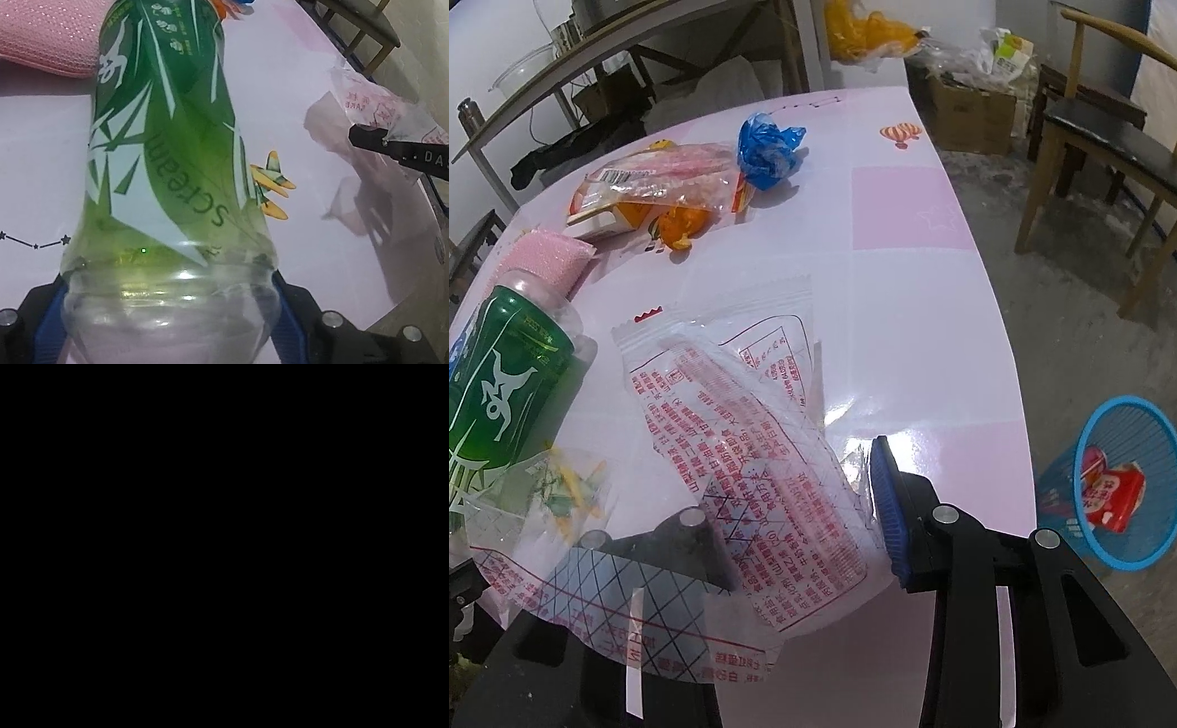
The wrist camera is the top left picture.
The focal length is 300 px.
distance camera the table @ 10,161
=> About 12.2 cm from the camera.
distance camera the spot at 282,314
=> About 8.8 cm from the camera.
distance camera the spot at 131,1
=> About 12.1 cm from the camera.
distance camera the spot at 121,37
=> About 11.8 cm from the camera.
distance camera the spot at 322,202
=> About 18.5 cm from the camera.
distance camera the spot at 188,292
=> About 7.0 cm from the camera.
